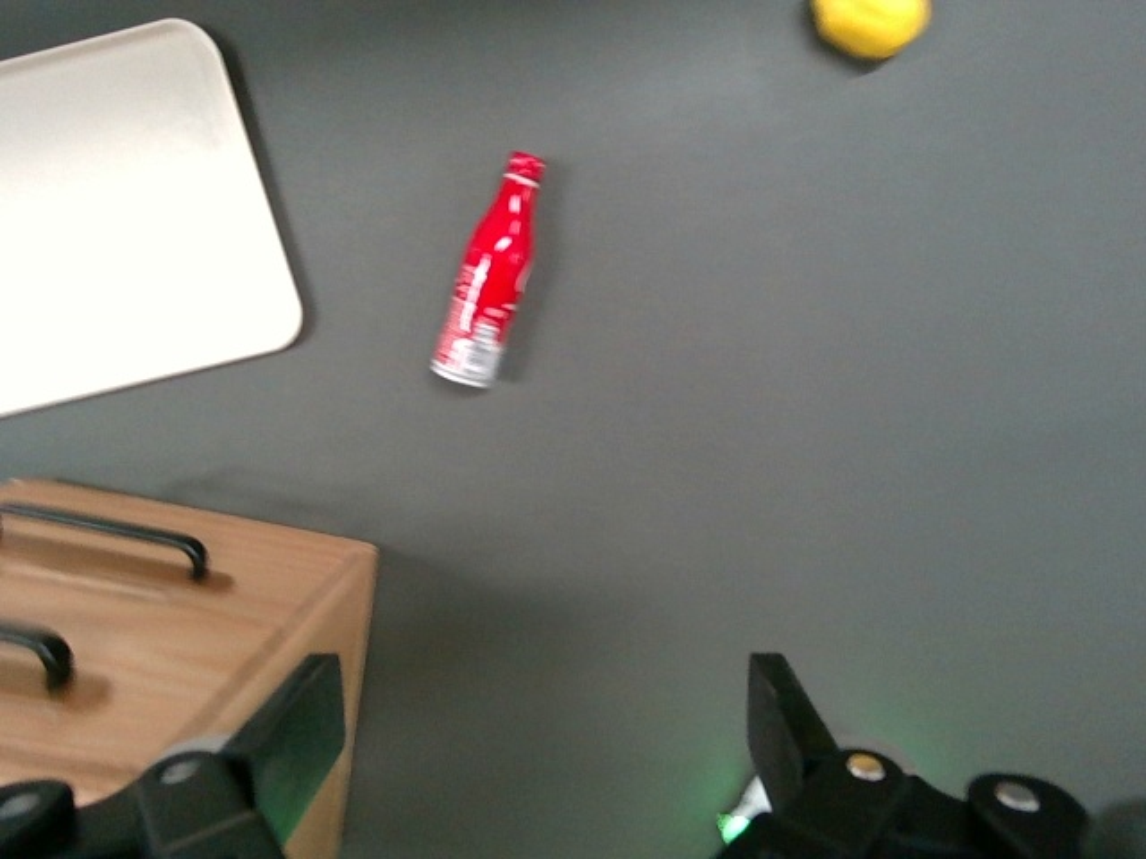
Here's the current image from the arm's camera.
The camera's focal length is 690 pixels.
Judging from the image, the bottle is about 18.8 cm long.
